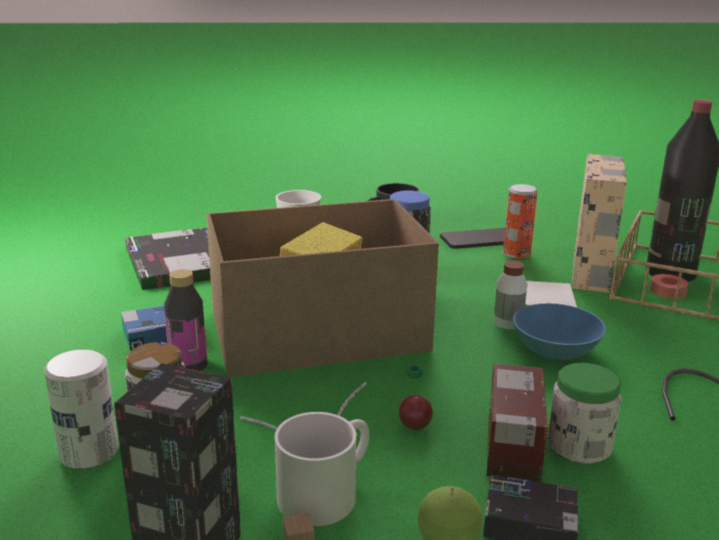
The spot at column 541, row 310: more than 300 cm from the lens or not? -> no
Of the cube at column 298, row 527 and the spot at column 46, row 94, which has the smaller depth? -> the cube at column 298, row 527
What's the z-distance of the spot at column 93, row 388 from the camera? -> 84.4 cm
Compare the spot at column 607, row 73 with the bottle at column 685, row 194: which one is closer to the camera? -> the bottle at column 685, row 194
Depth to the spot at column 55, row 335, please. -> 116.8 cm
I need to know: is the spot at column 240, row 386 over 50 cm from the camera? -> yes
